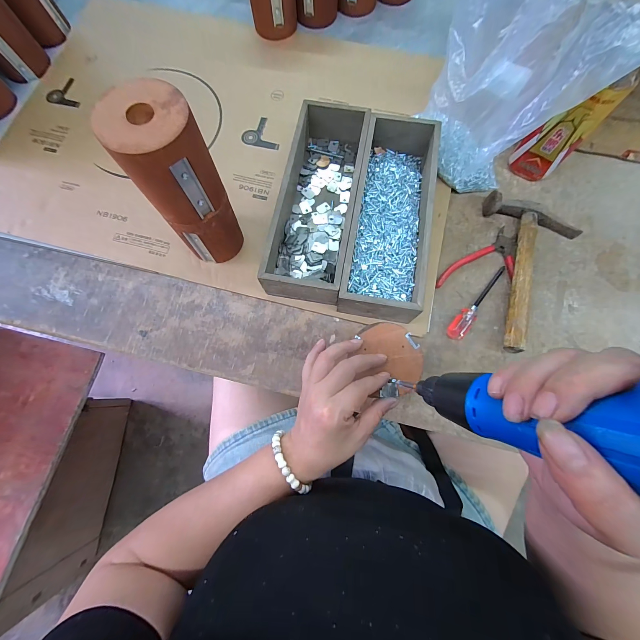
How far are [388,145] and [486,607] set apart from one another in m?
0.514

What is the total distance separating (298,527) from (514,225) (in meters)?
0.486

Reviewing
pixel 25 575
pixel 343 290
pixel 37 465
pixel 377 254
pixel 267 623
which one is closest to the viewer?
pixel 267 623

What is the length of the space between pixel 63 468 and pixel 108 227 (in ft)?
2.262

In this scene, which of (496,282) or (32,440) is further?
(32,440)

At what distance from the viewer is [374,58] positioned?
0.518 meters

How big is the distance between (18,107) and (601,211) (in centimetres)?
99.6

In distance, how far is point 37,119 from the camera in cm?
49.1

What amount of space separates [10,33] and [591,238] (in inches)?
38.59

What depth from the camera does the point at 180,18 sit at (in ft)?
1.728

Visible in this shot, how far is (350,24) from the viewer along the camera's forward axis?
540 mm

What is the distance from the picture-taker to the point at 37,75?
51.6cm

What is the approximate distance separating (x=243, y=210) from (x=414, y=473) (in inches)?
17.27

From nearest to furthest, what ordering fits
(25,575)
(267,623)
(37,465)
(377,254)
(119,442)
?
(267,623), (377,254), (37,465), (25,575), (119,442)

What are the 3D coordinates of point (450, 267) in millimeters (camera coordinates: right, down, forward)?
(191, -77, 417)

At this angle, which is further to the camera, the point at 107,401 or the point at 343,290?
the point at 107,401

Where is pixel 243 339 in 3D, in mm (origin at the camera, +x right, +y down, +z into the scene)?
(-108, 27, 401)

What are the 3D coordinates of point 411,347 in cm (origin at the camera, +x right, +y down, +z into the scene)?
(9.5, 2.9, 29.8)

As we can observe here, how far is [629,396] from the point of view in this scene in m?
0.111

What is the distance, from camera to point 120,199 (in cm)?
44.1

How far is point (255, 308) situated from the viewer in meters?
0.412

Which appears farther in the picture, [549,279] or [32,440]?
[32,440]

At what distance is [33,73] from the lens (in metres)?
0.514
